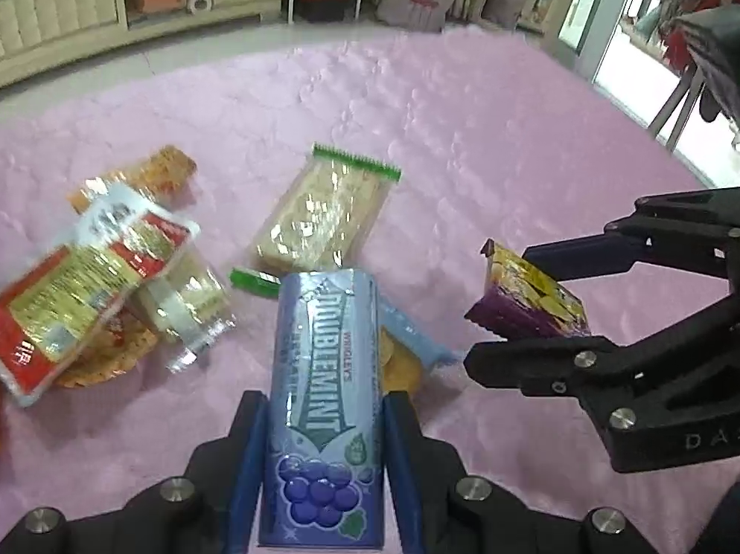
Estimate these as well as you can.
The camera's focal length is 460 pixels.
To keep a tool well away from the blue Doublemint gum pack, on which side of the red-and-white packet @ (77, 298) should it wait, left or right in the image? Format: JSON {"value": "left"}
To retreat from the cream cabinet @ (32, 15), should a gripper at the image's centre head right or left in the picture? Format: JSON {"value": "right"}
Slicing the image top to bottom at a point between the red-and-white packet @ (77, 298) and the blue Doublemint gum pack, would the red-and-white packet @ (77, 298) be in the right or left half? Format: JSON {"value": "left"}
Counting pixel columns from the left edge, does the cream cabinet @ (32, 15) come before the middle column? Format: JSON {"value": "yes"}
